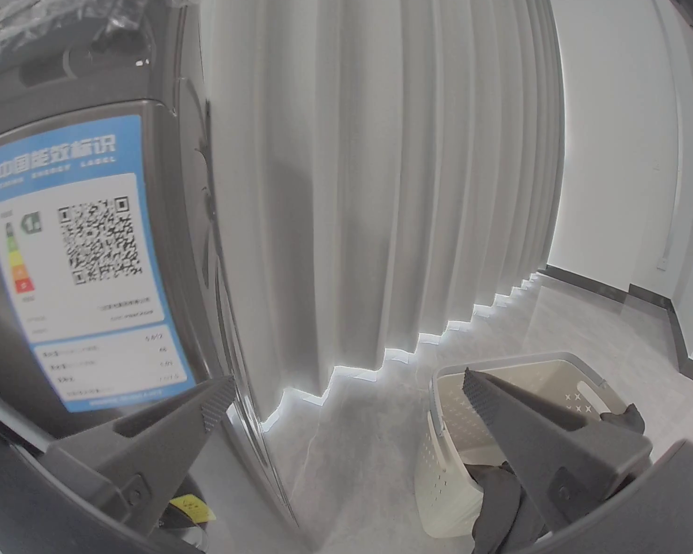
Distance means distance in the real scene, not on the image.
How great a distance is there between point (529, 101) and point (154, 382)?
1.638 metres

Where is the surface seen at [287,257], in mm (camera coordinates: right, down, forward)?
(-147, -47, 595)

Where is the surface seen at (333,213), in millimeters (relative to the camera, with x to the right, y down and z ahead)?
(-35, -172, 648)

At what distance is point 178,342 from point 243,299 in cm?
46.7

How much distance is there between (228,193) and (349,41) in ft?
1.696

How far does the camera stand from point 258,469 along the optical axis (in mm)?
145

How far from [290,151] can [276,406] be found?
72.8 cm

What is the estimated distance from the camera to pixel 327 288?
2.139 ft

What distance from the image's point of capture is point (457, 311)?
112.1cm

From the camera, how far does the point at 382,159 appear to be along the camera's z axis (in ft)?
1.941

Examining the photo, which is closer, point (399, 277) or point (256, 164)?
point (256, 164)

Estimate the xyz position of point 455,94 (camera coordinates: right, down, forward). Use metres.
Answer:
(0.383, -0.623, 0.664)

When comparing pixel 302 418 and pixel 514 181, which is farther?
pixel 514 181

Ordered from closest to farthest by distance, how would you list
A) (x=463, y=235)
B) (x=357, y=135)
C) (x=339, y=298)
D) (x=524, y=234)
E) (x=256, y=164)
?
(x=256, y=164) < (x=357, y=135) < (x=339, y=298) < (x=463, y=235) < (x=524, y=234)

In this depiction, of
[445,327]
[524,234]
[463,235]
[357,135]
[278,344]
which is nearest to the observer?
[357,135]

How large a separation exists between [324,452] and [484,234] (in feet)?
3.315

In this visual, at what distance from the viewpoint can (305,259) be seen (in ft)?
1.899

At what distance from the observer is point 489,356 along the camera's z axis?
937mm

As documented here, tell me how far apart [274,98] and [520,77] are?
1.172 m

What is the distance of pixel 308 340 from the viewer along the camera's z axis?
0.680 metres

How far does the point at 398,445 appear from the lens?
2.020ft

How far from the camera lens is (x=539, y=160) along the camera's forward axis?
1107 millimetres

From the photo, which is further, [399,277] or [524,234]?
[524,234]
